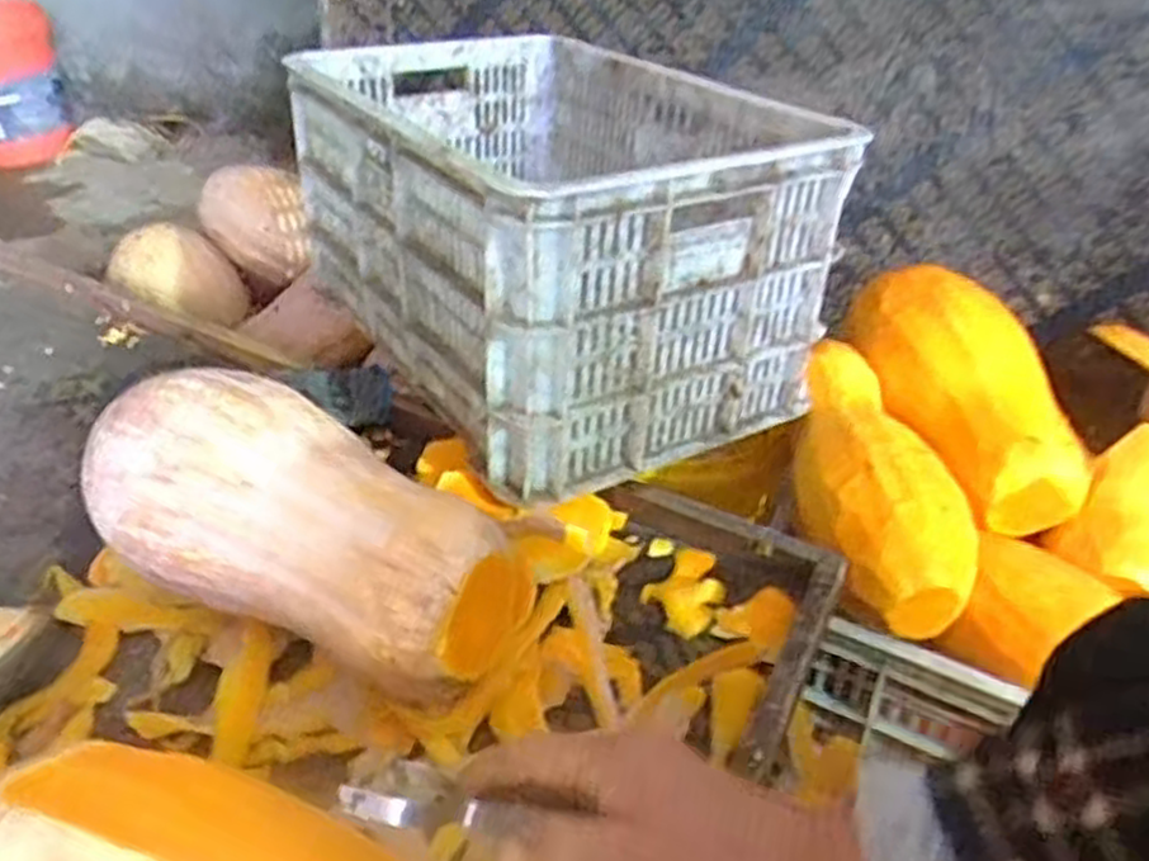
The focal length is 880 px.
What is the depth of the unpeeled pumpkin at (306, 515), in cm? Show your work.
Edge pixels: (94, 421), (512, 630)
True span: about 33.3 cm
Span in pixels = sqrt((512 - 94)^2 + (630 - 421)^2) = 467 px
Distance = focal length * true span / span in pixels = 880 * 33.3 / 467 = 62.7 cm
